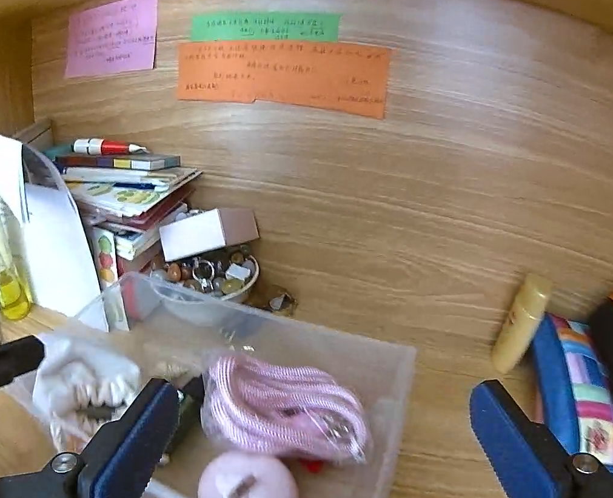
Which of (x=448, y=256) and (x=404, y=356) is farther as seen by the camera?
(x=448, y=256)

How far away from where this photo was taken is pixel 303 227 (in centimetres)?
37.8

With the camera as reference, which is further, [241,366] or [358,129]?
[358,129]

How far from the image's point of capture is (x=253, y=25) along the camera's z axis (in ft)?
0.98

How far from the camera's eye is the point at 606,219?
276 mm

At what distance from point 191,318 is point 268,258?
11.4 centimetres

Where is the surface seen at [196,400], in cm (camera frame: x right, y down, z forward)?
(-8.3, 11.0, 25.3)

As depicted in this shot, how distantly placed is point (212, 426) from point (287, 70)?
293mm

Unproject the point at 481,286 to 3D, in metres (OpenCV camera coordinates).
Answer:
(0.177, 0.035, 0.349)

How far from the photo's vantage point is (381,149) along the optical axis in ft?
1.06

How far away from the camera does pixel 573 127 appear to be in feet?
0.84

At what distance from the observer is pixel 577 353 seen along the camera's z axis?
0.840ft

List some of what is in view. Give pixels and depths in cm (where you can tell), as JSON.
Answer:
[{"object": "clear plastic bin", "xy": [390, 426]}, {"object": "yellow tube", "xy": [520, 323], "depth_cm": 30.0}, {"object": "white cloth", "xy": [85, 370], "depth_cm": 19.2}]

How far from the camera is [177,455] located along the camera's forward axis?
0.24 m

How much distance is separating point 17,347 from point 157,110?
0.30 m

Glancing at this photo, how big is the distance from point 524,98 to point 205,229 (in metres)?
0.30

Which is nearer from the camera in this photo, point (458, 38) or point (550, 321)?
point (458, 38)

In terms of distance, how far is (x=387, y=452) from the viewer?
0.18 m
